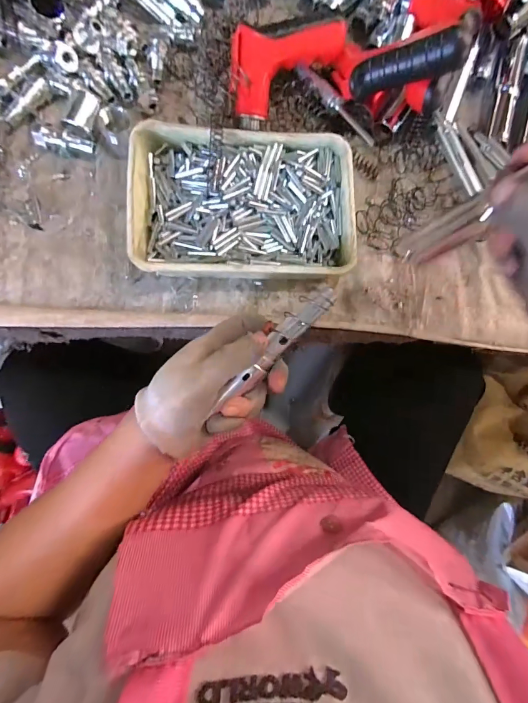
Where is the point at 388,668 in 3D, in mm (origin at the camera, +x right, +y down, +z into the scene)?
(65, 160, 183)

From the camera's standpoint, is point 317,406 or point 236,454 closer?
point 236,454

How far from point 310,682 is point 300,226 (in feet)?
1.060

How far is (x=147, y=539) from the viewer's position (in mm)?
257

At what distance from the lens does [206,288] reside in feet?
1.151

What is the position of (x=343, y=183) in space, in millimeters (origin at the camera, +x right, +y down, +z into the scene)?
(78, -163, 332)

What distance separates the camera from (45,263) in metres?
0.344

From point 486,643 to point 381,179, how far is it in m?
0.395

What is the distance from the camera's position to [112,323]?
13.29 inches

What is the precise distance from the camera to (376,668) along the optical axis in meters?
0.184

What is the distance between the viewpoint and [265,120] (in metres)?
0.355

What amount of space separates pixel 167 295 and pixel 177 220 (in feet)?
0.226

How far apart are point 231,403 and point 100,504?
0.393 ft

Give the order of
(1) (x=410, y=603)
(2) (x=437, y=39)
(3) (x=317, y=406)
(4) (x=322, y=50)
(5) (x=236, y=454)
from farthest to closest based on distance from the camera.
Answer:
(3) (x=317, y=406) > (5) (x=236, y=454) > (4) (x=322, y=50) > (2) (x=437, y=39) > (1) (x=410, y=603)

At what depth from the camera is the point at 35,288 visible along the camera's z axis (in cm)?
34.4

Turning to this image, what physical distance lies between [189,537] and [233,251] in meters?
0.234

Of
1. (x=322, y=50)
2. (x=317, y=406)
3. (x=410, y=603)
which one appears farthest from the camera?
(x=317, y=406)

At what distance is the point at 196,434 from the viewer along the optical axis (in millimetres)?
284

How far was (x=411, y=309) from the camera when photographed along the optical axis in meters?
0.355

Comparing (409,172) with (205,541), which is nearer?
(205,541)

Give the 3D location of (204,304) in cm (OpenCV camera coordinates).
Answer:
(-5.4, -4.5, 34.7)

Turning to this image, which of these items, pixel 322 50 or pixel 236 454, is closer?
pixel 322 50

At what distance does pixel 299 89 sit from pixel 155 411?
1.124ft
